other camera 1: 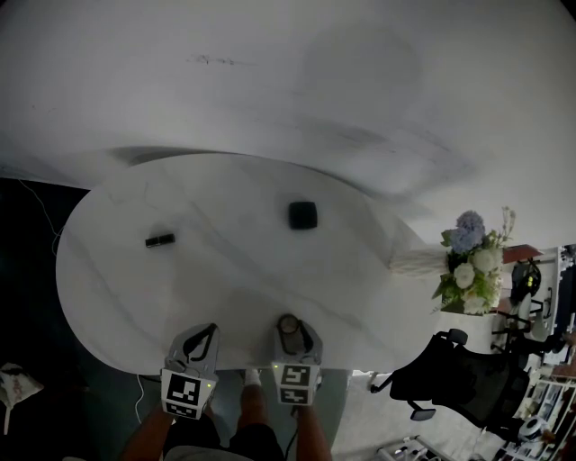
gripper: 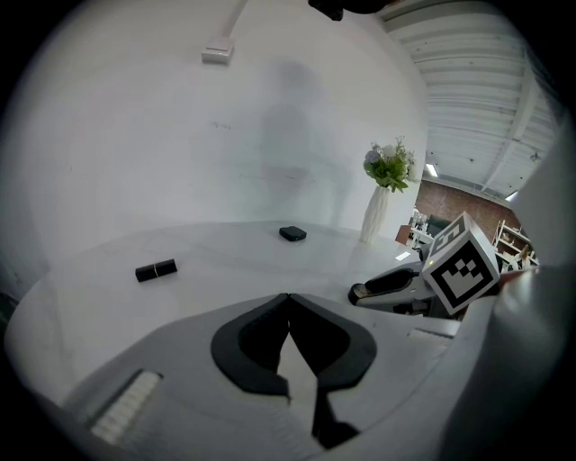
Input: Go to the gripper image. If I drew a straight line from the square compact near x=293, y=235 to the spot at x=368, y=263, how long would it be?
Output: 228 mm
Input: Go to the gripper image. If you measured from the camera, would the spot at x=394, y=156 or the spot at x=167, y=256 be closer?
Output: the spot at x=167, y=256
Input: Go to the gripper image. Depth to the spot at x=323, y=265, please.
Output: 302 mm
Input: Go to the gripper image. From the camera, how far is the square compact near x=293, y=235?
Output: 393 mm
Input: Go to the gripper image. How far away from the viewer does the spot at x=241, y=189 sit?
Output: 436 mm
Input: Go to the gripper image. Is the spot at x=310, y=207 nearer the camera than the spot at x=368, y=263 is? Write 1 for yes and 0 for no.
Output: 0
